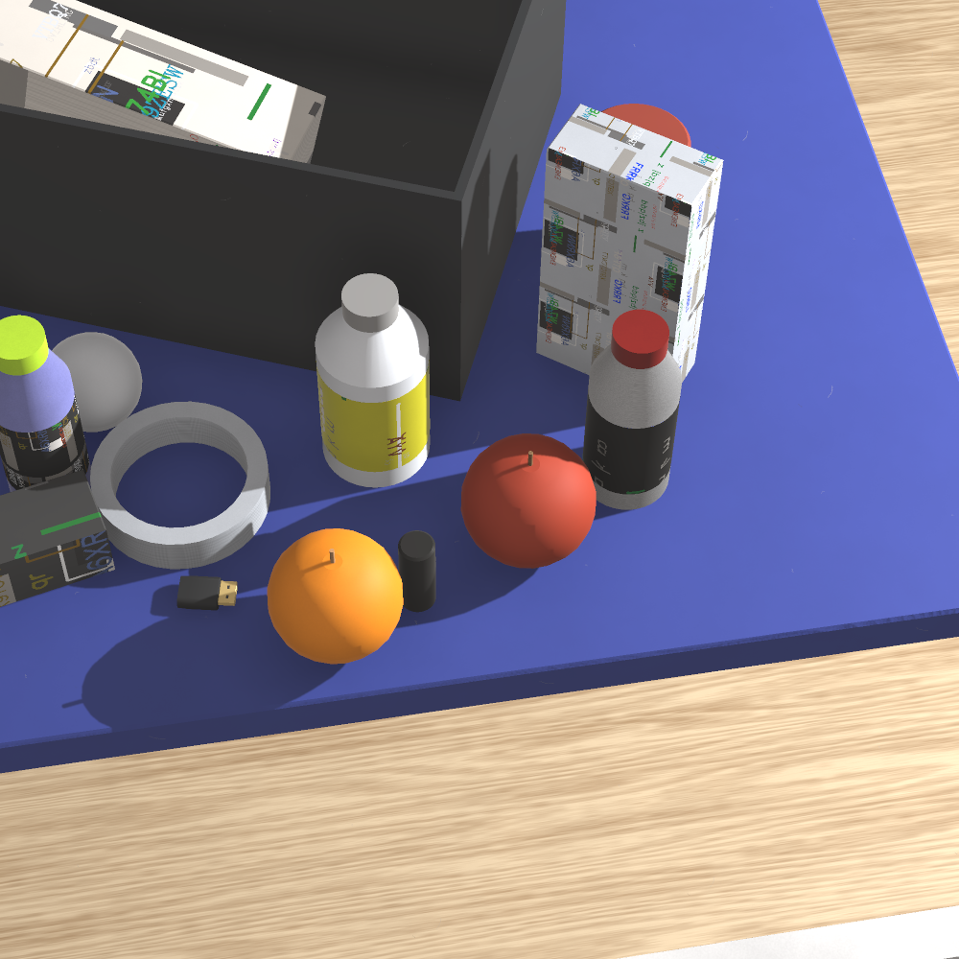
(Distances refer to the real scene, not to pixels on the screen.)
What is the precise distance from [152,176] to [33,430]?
152 millimetres

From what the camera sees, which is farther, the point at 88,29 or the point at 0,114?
the point at 88,29

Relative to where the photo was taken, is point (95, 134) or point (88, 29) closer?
point (95, 134)

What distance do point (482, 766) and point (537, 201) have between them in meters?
0.799

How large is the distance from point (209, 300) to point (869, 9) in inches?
62.05

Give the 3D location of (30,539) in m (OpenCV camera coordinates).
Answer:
(-0.240, 0.032, 1.201)

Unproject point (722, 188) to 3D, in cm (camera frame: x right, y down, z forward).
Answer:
(15.2, -18.2, 141.0)

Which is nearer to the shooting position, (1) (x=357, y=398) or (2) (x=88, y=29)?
(1) (x=357, y=398)

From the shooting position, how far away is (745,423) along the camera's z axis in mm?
1302

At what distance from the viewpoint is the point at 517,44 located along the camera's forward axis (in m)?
1.242

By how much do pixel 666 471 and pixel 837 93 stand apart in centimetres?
34.5

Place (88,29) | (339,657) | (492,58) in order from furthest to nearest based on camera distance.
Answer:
(492,58) > (88,29) > (339,657)

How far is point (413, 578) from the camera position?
119.6 cm

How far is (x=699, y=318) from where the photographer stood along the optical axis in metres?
1.291

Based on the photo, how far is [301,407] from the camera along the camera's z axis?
4.282ft

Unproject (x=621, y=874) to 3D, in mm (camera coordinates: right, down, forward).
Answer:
(127, 352, 2008)

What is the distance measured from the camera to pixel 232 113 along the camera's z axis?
50.69 inches

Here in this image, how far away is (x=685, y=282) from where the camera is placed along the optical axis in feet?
4.011

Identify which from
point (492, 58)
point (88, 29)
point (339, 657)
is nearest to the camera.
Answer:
point (339, 657)

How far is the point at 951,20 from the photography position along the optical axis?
265.9 centimetres

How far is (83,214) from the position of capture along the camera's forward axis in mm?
1258

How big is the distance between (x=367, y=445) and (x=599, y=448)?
5.03 inches

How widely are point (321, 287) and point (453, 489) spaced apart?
136mm
